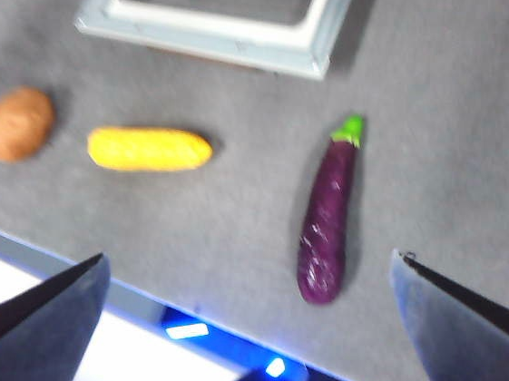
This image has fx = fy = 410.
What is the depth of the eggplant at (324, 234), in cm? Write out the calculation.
Physical span ≈ 15.2 cm
Opposite edges: (316, 303), (338, 129)
Span in the image = √((338 - 316)² + (303 - 129)²) = 175 px
Depth = focal length × physical span / span in the image = 410 × 15.2 / 175 = 35.6 cm
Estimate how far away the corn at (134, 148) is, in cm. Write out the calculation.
Physical span ≈ 12.8 cm
Opposite edges: (88, 148), (211, 150)
Span in the image = √((211 - 88)² + (150 - 148)²) = 123 px
Depth = focal length × physical span / span in the image = 410 × 12.8 / 123 = 42.7 cm
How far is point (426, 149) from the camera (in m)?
0.359
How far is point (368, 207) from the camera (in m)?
0.366
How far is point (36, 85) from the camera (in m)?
0.509
